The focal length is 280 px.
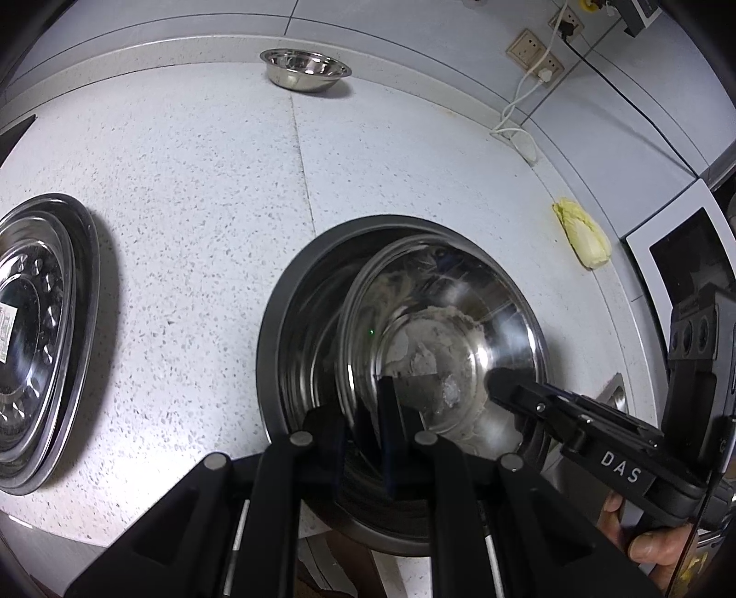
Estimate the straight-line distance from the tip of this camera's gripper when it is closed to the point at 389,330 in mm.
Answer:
32

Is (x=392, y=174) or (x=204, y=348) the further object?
(x=392, y=174)

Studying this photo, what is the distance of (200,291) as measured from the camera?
14.5 cm

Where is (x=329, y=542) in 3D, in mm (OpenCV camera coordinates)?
(-19, 127, 117)

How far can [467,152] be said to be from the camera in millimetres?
375

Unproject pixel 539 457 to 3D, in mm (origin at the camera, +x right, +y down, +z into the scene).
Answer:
(105, 88, 130)

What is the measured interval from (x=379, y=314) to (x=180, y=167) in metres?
0.197

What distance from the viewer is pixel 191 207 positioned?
162 millimetres

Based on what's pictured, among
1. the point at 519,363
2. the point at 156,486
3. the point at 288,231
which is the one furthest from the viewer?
the point at 288,231

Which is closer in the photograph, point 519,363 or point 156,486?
point 156,486

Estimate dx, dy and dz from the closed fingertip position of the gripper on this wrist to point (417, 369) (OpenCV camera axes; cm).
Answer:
(2.9, -0.2, 2.1)

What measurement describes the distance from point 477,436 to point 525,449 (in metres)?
0.031

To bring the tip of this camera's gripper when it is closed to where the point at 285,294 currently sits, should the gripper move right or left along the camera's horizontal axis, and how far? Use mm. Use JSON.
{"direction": "left", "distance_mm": 32}

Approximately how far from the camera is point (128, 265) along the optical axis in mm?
130

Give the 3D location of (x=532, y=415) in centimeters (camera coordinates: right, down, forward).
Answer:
(8.6, 5.4, 12.0)

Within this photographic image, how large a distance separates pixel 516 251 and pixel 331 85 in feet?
1.056

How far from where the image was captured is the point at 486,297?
0.529 feet

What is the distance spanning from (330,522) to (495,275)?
0.501 ft

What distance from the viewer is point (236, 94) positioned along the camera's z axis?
0.235m

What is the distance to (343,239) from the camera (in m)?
0.132

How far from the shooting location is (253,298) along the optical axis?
0.157 metres

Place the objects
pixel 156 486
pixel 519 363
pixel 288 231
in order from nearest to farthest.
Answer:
pixel 156 486 → pixel 519 363 → pixel 288 231

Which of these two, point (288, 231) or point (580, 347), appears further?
point (580, 347)

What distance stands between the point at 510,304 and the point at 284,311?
0.428 ft

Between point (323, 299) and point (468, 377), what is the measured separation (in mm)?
96

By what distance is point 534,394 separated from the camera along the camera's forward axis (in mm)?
122

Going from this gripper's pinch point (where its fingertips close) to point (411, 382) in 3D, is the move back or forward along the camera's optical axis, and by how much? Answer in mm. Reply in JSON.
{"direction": "forward", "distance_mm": 19}
